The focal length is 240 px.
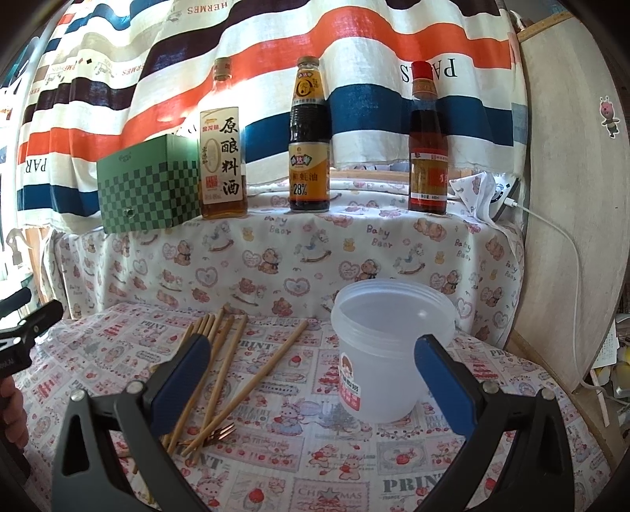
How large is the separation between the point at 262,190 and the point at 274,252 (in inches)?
5.72

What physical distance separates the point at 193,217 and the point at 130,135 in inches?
9.08

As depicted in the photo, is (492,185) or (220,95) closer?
(220,95)

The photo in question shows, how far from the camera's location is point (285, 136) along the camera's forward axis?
1.087ft

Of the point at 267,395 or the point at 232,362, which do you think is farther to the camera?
the point at 232,362

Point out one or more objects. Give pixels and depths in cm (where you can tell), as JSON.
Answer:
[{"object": "copper fork", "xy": [221, 431], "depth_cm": 15.7}, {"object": "white cable", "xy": [572, 240]}, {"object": "translucent plastic cup", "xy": [388, 351], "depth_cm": 13.3}, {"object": "chopsticks", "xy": [225, 366], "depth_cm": 23.5}]

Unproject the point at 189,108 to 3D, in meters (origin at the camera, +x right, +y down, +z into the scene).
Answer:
(-0.233, -0.297, 0.339)

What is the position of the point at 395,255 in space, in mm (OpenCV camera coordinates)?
(107, -13, 301)

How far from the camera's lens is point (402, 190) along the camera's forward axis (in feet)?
1.294

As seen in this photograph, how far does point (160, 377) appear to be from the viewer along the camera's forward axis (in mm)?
65

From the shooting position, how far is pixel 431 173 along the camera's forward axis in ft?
0.973

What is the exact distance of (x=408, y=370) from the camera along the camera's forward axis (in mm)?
140

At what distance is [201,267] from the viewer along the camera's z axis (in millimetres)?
320

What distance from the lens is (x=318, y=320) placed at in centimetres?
33.8

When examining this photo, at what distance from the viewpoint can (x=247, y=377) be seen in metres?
0.227

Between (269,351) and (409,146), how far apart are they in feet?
1.136

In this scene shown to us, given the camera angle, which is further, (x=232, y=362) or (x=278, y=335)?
(x=278, y=335)

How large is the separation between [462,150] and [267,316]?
15.02 inches
